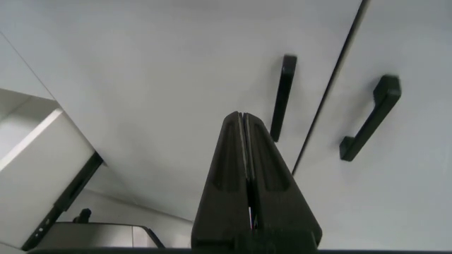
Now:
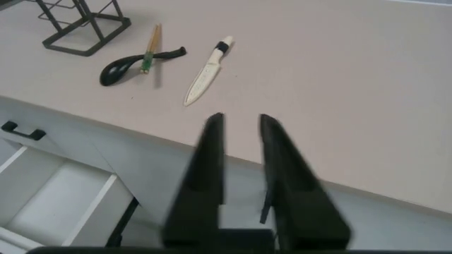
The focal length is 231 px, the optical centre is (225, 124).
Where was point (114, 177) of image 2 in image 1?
[58, 112]
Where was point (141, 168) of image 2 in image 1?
[75, 63]
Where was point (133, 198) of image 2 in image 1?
[95, 153]
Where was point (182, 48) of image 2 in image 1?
out of view
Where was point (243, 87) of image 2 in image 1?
out of view
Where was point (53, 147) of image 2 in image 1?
out of view
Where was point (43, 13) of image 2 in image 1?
out of view
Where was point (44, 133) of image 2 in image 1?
out of view
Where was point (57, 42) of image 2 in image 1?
out of view
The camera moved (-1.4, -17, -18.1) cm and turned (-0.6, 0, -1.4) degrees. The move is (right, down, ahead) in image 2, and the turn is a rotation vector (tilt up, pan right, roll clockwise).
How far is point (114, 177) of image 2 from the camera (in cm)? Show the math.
In image 1: (58, 112)
Lens distortion: small
Without the rotation = (58, 112) rotated by (0.6, 0, 1.4) degrees = (58, 105)
Parallax in y = 105 - 177 = -72 px
Pixels from centre = 105 - 124 = -19 px
Depth = (focal length * move down - pixels from centre * move ahead) / parallax = (231 * (-17) - (-19) * (-18.1)) / (-72) = (-3927 - 343.9) / (-72) = -4270.9 / (-72) = 59.3 cm
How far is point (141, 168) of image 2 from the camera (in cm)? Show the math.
In image 1: (75, 63)
Lens distortion: small
Without the rotation = (75, 63) rotated by (0.6, 0, 1.4) degrees = (76, 57)
Parallax in y = 57 - 168 = -111 px
Pixels from centre = 57 - 124 = -67 px
Depth = (focal length * move down - pixels from centre * move ahead) / parallax = (231 * (-17) - (-67) * (-18.1)) / (-111) = (-3927 - 1212.7) / (-111) = -5139.7 / (-111) = 46.3 cm
